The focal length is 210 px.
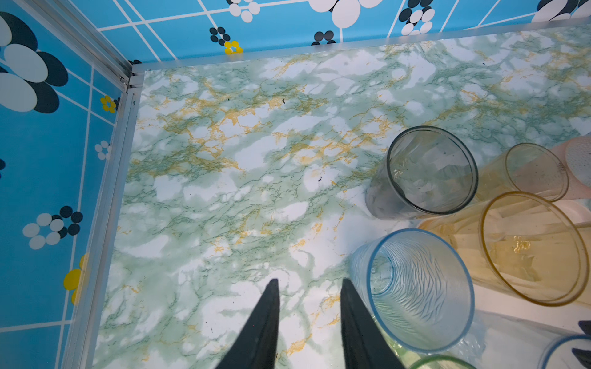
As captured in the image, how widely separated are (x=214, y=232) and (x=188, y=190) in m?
0.08

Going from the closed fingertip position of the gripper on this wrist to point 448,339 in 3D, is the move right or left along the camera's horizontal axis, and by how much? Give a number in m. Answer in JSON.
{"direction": "right", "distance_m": 0.105}

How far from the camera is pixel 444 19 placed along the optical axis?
442mm

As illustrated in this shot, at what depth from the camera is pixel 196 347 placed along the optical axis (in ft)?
0.88

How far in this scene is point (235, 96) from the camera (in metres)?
0.39

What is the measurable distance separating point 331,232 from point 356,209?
0.171 feet

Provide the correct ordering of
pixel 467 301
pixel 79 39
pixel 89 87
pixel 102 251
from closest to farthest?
pixel 467 301
pixel 102 251
pixel 79 39
pixel 89 87

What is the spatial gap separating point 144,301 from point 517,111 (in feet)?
2.19

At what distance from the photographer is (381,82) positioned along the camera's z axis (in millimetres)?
396

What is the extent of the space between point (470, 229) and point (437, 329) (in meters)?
0.08

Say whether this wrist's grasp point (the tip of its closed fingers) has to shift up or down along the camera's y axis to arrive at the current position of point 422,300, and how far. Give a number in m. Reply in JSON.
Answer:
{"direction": "down", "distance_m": 0.076}

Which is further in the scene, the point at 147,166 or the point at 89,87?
the point at 89,87

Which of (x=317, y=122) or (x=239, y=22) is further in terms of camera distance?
(x=239, y=22)

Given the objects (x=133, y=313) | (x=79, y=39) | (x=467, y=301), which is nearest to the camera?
(x=467, y=301)

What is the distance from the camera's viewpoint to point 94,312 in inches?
11.26

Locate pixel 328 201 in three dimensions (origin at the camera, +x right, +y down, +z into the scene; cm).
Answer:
(3.2, 4.5, 32.7)

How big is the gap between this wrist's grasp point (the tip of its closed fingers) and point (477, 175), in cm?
18.8

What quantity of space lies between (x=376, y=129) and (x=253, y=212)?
0.801 feet

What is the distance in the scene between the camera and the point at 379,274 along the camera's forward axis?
0.29 m

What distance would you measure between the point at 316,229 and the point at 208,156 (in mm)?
216

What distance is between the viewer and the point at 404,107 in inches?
14.89

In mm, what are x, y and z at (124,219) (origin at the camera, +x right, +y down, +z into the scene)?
(-288, 70, 322)

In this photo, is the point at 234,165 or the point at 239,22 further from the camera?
the point at 239,22

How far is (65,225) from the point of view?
0.33 m

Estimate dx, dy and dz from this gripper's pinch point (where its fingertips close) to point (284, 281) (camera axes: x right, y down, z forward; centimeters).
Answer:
(-3.3, 9.5, 19.8)

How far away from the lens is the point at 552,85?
1.274 feet

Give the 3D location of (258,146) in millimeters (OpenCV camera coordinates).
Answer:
(-87, -40, 358)
